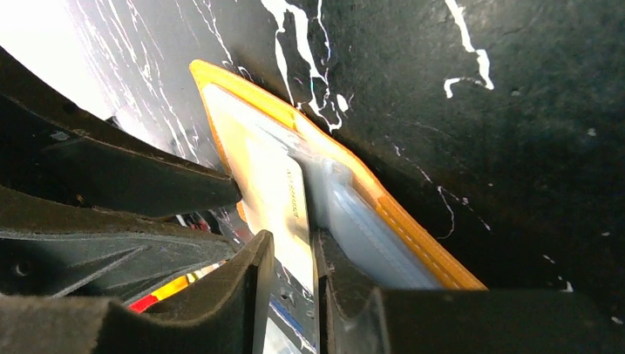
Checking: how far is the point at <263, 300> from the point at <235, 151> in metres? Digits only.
0.062
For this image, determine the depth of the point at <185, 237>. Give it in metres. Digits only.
0.152
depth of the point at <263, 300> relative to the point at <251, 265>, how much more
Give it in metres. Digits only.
0.024
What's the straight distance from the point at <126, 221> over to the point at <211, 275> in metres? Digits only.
0.068
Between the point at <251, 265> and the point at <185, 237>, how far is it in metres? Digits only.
0.057
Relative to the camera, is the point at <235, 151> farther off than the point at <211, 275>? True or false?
True.
